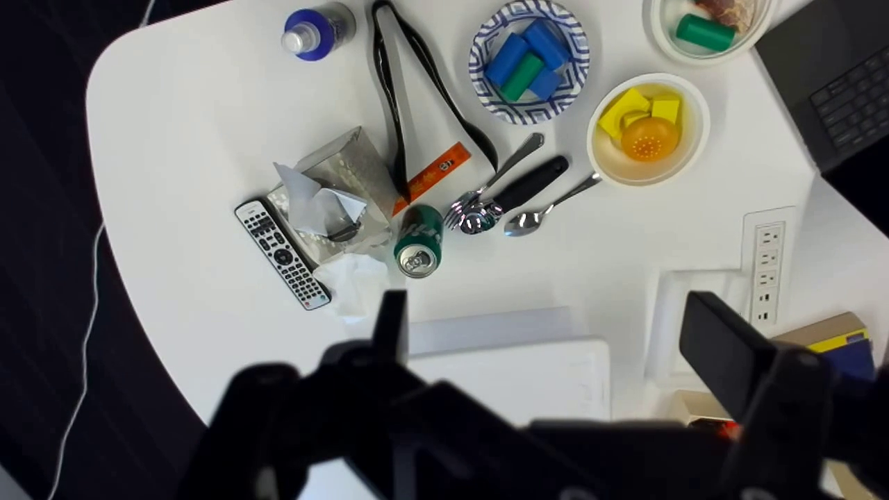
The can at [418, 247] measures 6 centimetres across.
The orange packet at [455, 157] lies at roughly 74 centimetres from the camera.
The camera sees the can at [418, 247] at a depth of 68 centimetres.
